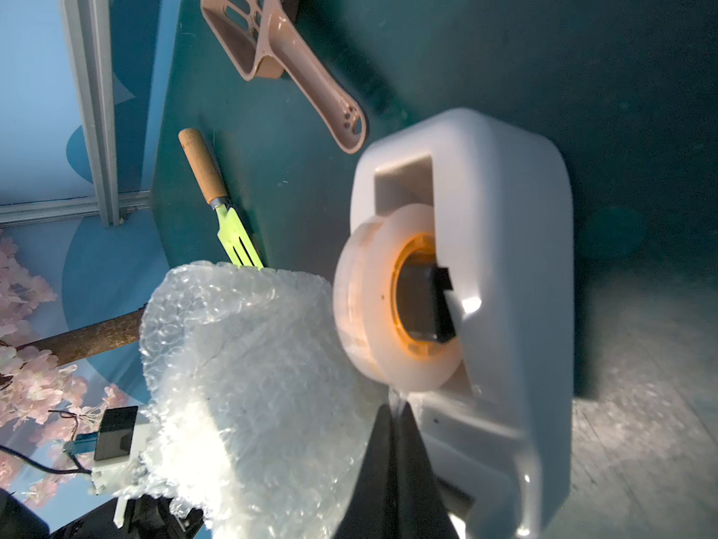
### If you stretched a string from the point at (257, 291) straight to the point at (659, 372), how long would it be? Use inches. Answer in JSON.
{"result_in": 6.5}

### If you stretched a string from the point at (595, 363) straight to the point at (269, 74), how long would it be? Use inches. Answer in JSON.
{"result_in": 9.1}

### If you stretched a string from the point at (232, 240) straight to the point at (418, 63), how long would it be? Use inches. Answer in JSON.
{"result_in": 10.7}

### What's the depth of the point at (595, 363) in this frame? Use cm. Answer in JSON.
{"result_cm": 10.1}

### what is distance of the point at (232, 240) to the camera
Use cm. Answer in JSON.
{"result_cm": 33.9}

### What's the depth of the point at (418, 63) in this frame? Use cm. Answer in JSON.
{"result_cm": 12.6}

